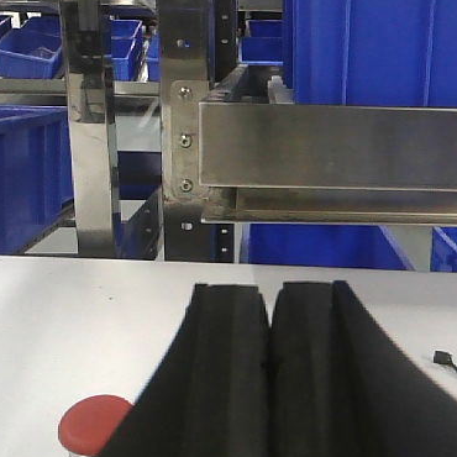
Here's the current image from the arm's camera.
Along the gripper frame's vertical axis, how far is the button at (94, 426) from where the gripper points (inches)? 6.0 in down.
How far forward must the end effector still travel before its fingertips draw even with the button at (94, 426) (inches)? Approx. 5.1 in.
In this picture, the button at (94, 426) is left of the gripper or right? Left.
